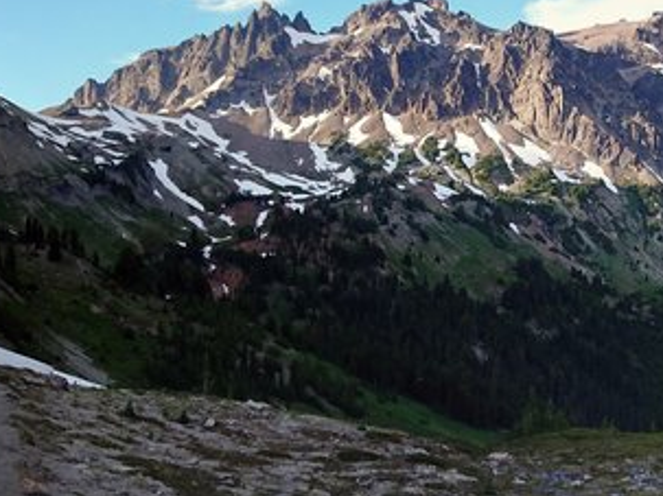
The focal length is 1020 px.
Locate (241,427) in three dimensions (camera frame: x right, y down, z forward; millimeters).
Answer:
(-4063, 8997, 53969)

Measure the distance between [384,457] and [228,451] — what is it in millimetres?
8769

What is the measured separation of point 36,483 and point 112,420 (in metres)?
14.9

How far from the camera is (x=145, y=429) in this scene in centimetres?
4790

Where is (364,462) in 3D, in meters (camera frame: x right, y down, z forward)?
(1.83, 10.24, 49.94)

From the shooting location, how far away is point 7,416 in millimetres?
42510

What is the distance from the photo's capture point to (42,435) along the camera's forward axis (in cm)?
4032

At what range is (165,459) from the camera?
42.0 meters

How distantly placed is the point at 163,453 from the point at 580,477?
22340mm

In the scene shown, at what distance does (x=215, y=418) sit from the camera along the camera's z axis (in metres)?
54.3

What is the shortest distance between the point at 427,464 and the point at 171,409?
13207mm

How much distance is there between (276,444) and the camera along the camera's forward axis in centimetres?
5122

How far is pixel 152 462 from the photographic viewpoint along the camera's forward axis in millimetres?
40911

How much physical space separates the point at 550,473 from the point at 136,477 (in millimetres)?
25814

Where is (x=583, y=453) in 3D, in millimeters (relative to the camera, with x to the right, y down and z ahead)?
(16237, 13337, 64295)

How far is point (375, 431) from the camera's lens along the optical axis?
6182 centimetres

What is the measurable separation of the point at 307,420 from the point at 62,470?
82.9 ft

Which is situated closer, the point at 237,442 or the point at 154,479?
the point at 154,479

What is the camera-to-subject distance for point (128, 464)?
130 ft
